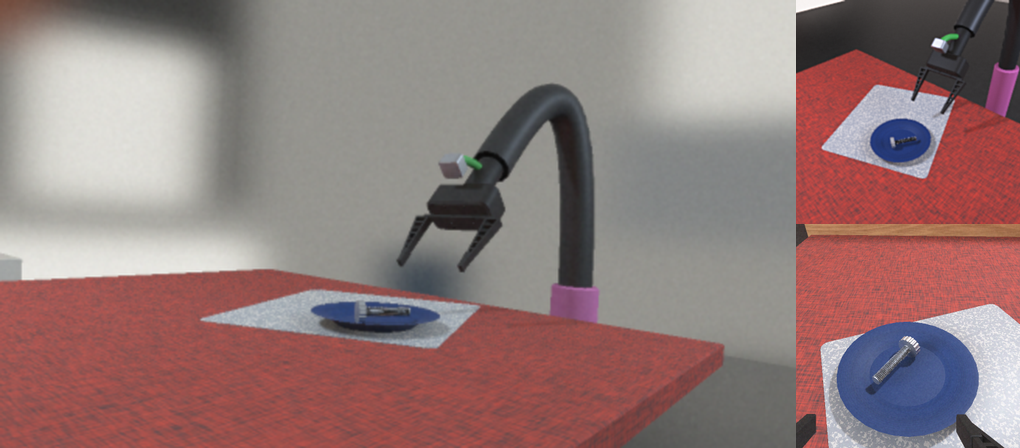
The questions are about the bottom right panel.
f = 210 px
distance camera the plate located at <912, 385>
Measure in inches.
Depth: 9.4 in.
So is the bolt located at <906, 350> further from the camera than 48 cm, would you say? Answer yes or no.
No
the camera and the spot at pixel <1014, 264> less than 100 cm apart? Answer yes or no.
Yes
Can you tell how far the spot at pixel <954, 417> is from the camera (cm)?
I'd say 19.8 cm.
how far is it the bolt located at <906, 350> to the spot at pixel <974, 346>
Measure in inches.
Roughly 4.0 in in a straight line.
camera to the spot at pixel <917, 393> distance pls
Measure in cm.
Around 23.0 cm.
